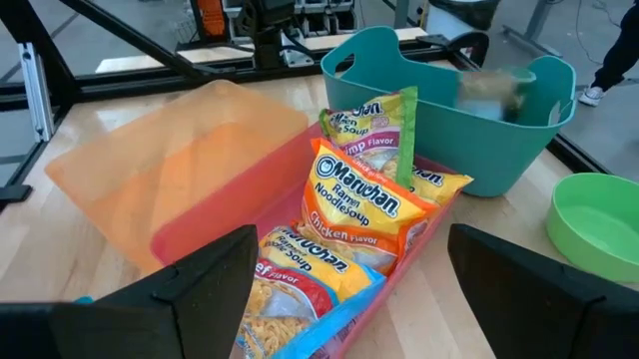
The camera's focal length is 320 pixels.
| the packet at column 369, row 131 lateral displacement from the gripper axis (cm; use signs: + is right) | 3.7 |
| the bin at column 489, row 149 side relative to gripper (left/right) | right |
| the bin at column 489, row 149 depth along approach from the gripper tips (cm) | 21.6 |
| the packet at column 369, row 131 ahead of fingertips along the tool axis (cm) | 21.9 |
